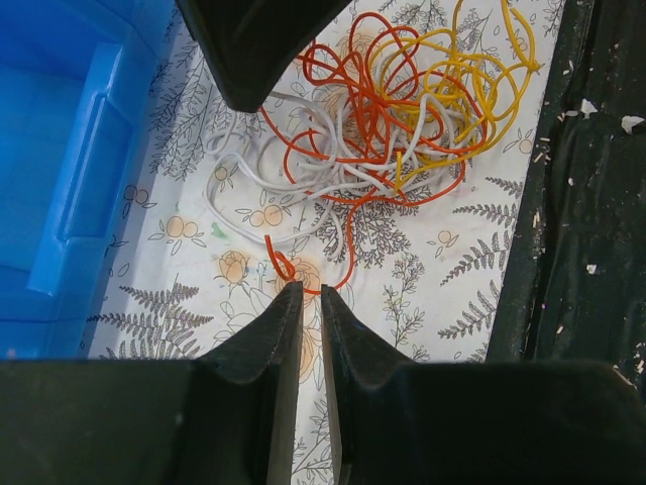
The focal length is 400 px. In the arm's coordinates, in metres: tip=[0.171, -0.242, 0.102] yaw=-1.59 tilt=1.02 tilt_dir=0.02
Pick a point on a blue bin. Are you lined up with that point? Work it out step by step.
Blue bin: pixel (77, 60)
Going straight down, the gripper lands at: (321, 297)
Offset right in the image ≈ -0.139 m
Offset up in the image ≈ 0.132 m
Image right, in the arm's axes = (cos(yaw), sin(yaw)) = (cos(-1.59), sin(-1.59)) = (-0.019, -1.000)
Image up, in the arm's axes = (-sin(yaw), cos(yaw)) = (1.000, -0.019)
Move = offset right × image right + offset up × image up = -0.139 × (-0.019, -1.000) + 0.132 × (1.000, -0.019) = (0.135, 0.136) m
Goal = tip + move = (0.171, -0.242) + (0.135, 0.136) = (0.306, -0.106) m
Length of the move = √(0.135² + 0.136²) = 0.192 m
Lined up (within 0.02 m)? 0.192 ≥ 0.02, so no
